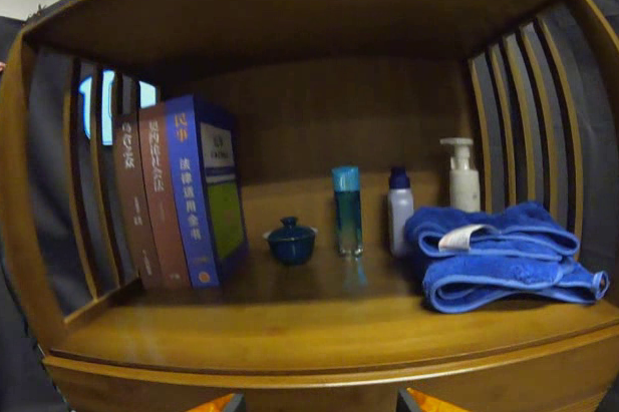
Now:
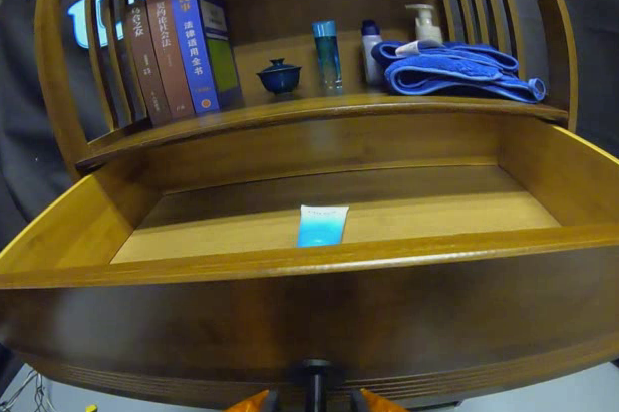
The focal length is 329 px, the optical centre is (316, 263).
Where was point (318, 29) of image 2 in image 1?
[339, 179]
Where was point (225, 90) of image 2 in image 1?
[228, 254]
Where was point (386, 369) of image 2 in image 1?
moved
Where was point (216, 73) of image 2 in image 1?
[216, 235]
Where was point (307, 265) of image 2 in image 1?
moved
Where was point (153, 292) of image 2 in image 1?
moved
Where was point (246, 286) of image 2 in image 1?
moved
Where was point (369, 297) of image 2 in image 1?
moved
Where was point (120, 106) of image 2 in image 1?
[105, 263]
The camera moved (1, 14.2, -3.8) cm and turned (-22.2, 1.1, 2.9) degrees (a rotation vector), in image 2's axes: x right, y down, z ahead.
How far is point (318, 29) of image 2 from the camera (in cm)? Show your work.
In image 1: (339, 179)
Lens distortion: too large to triangulate
Depth by eye ≈ 38.4 cm
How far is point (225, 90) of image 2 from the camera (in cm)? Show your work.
In image 1: (228, 254)
Lens distortion: too large to triangulate
Depth by eye ≈ 44.5 cm
